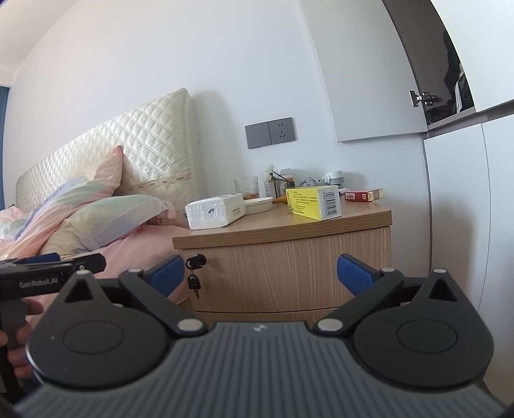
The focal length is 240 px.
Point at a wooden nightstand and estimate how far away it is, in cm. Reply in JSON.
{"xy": [288, 225], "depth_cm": 38.8}
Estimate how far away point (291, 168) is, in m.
0.82
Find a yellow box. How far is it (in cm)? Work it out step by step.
Pixel: (313, 203)
Endpoints: (312, 186), (315, 219)
Size in pixels = sqrt((315 - 312)^2 + (219 - 186)^2) = 33 px
Physical size ≈ 5.5 cm
Depth = focal length * physical size / size in pixels = 240 * 5.5 / 33 = 40.0 cm
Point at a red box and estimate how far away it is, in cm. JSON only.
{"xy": [364, 195], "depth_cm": 48.2}
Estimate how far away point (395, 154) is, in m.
0.73
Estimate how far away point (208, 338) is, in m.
0.05
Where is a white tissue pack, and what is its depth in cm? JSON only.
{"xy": [215, 212], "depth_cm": 46.4}
